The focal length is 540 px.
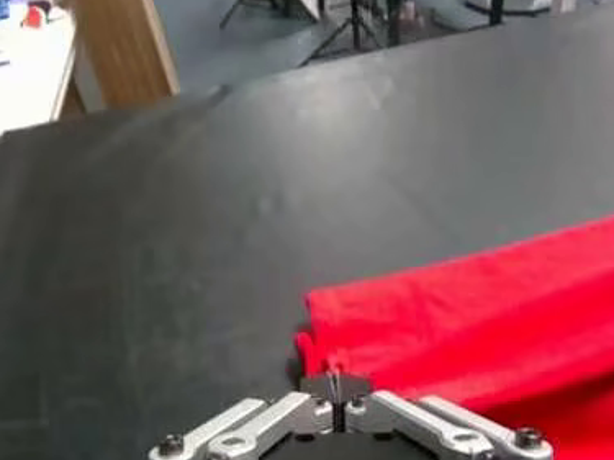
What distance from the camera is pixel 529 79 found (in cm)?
50.6

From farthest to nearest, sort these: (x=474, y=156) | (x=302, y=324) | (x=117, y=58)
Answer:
(x=117, y=58)
(x=474, y=156)
(x=302, y=324)

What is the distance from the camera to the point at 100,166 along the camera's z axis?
0.475 meters

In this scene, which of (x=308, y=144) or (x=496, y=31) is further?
(x=496, y=31)

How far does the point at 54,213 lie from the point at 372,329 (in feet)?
0.922

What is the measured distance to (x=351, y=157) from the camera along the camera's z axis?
0.438m

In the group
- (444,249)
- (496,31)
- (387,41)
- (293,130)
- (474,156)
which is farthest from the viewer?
(387,41)

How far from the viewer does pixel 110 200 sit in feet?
1.410

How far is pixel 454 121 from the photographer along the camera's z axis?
0.463 meters

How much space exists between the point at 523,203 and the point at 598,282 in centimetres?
10.9

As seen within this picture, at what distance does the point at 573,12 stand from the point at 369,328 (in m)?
0.518

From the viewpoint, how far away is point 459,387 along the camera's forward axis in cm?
25.6

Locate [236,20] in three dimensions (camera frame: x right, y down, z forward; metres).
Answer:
(-0.412, -1.224, 3.212)

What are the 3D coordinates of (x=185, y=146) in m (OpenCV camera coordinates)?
(-0.108, -0.074, 0.483)

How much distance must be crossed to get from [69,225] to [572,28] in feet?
1.766

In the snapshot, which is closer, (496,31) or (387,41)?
(496,31)

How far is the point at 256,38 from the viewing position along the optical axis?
293.3 centimetres

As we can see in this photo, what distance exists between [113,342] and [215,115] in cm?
27.5

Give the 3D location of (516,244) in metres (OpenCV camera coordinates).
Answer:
(0.123, 0.009, 0.315)

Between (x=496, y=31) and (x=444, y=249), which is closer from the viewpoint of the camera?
(x=444, y=249)

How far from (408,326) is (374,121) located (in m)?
0.243

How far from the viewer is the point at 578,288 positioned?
267mm

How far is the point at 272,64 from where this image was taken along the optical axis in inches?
103.64
